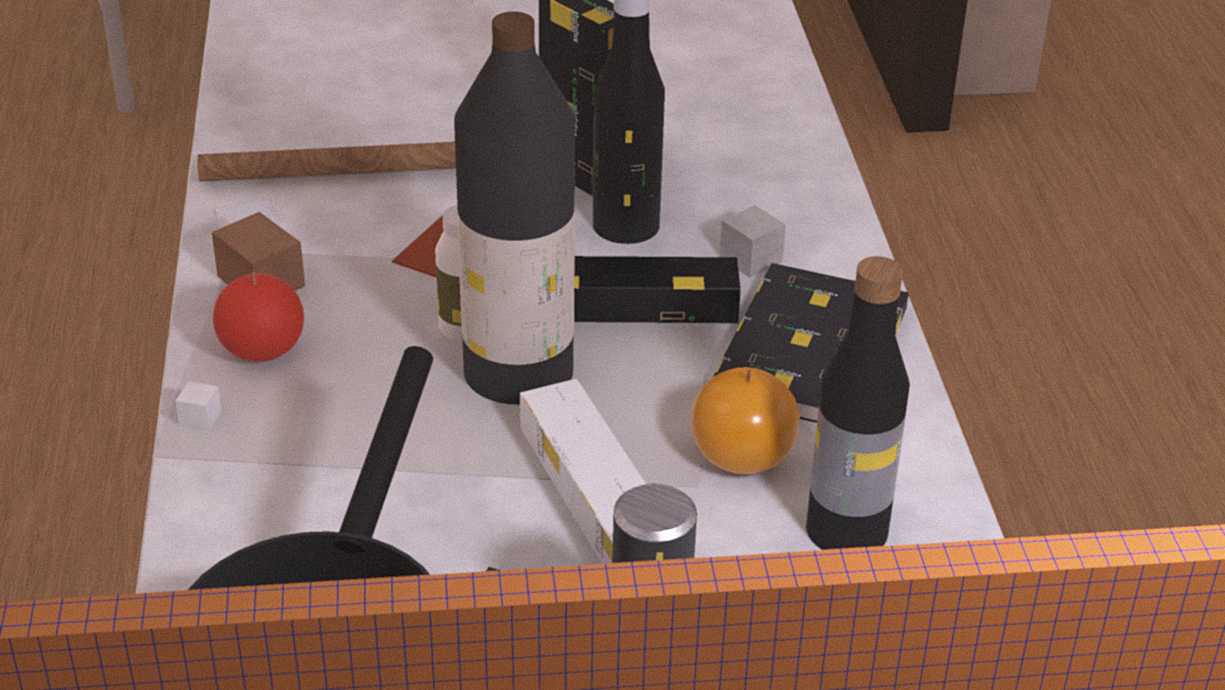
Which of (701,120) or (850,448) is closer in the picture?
(850,448)

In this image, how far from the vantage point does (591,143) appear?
1693 mm

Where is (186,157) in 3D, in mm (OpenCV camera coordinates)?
(-703, -310, 3138)

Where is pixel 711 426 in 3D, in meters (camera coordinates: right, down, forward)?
(0.073, 0.060, 1.387)

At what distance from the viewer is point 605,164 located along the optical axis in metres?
1.626

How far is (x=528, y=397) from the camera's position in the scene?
4.712 feet

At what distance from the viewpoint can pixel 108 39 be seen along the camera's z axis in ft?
10.382

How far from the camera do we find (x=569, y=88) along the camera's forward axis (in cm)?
168.3

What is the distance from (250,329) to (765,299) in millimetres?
421

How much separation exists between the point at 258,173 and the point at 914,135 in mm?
1736

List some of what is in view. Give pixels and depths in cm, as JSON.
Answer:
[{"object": "box", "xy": [656, 289], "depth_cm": 155.3}, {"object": "bottle", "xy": [515, 220], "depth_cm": 138.1}]

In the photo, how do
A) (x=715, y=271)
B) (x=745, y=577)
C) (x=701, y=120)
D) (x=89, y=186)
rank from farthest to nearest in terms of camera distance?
(x=89, y=186) > (x=701, y=120) > (x=715, y=271) > (x=745, y=577)

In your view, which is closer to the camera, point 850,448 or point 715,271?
point 850,448

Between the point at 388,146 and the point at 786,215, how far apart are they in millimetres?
369

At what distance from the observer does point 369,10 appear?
2.004 metres

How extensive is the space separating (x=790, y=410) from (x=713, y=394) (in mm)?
58

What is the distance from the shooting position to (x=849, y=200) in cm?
173.0

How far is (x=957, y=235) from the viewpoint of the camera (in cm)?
299.4
